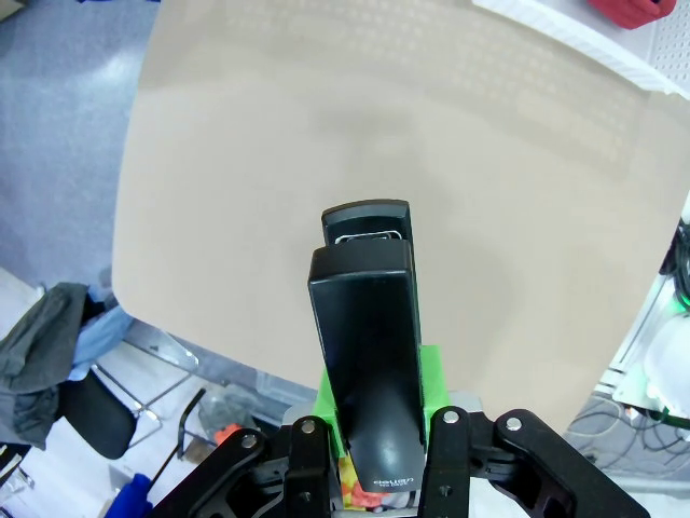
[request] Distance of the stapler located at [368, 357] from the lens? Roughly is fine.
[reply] Approximately 11 cm.
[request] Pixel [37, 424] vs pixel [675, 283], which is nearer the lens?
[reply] Pixel [675, 283].
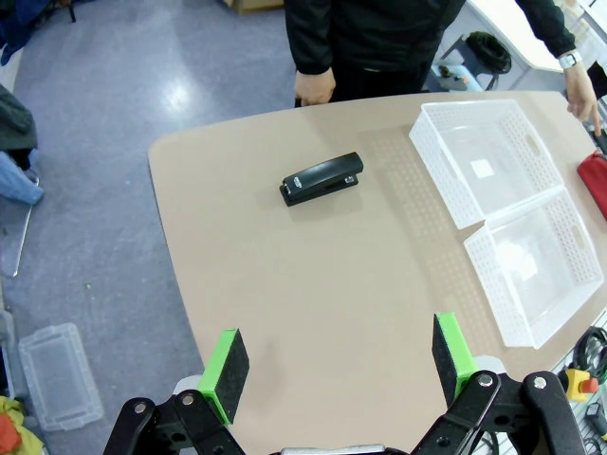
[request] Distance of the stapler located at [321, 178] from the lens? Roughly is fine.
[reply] Approximately 46 cm.
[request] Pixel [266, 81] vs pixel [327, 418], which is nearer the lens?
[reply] Pixel [327, 418].
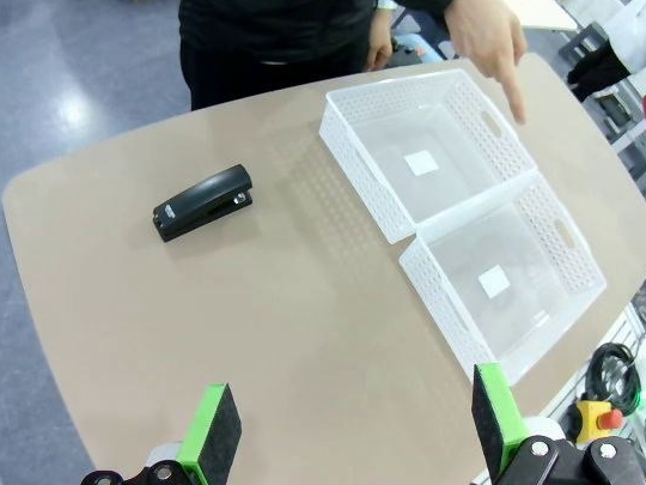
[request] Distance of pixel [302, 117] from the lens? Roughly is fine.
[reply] Approximately 61 cm.
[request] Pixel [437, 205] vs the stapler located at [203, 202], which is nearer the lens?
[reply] The stapler located at [203, 202].
